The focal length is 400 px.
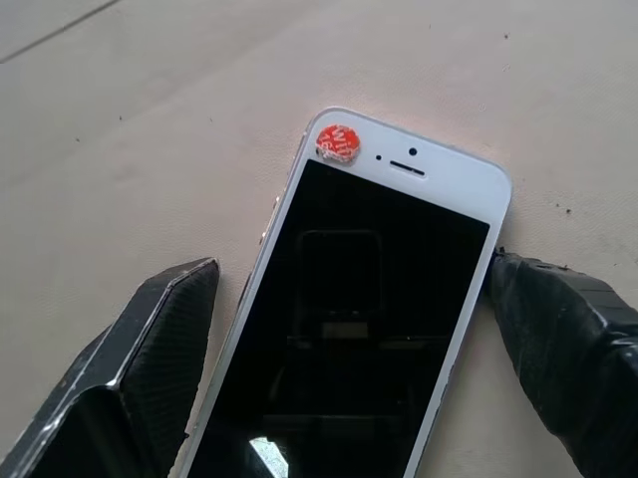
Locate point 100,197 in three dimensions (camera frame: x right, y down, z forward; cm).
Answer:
(-6.4, -1.2, 11.6)

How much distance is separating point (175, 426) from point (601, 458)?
2.82 inches

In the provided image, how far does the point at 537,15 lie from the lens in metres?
0.111

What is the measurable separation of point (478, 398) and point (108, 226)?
112 millimetres

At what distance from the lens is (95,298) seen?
11.2 centimetres

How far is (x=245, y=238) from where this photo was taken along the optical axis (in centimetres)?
11.2

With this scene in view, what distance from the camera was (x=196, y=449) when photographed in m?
0.096

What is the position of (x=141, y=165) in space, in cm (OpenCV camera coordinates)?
(-5.2, -2.2, 11.7)

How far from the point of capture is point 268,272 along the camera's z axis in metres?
0.097

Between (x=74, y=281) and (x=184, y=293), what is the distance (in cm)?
5.5

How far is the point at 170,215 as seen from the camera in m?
0.114

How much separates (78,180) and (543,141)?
0.447 ft

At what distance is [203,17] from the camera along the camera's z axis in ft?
0.403

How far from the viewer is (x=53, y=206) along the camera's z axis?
0.383 ft

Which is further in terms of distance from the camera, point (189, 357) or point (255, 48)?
point (255, 48)

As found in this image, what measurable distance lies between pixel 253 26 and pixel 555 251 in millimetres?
110

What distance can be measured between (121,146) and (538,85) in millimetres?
124

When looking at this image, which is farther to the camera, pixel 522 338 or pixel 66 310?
pixel 66 310

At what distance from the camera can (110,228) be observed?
0.376 ft

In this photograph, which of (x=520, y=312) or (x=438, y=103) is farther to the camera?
(x=438, y=103)

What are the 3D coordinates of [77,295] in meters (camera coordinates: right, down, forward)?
(-0.068, 0.016, 0.112)
